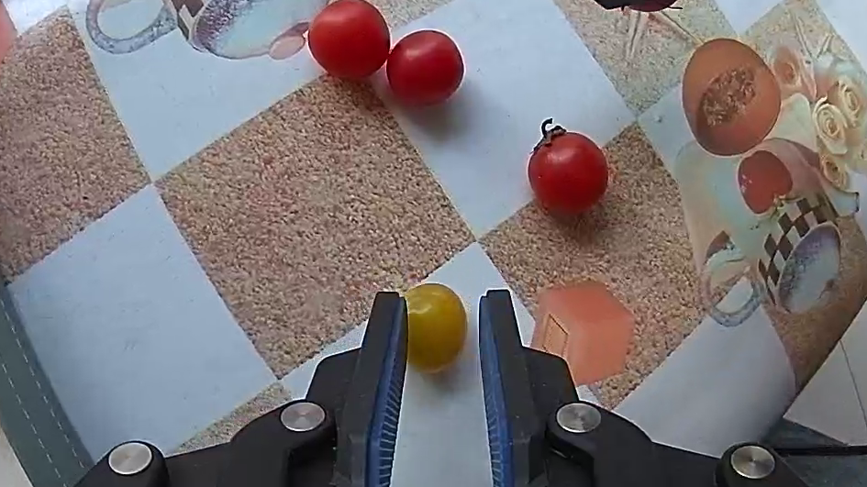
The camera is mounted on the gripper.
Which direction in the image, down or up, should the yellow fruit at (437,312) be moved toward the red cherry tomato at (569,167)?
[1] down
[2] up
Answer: 2
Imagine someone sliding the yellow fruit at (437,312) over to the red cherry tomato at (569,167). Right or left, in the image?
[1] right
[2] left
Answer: 1
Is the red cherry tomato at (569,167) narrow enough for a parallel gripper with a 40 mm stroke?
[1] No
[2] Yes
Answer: 2
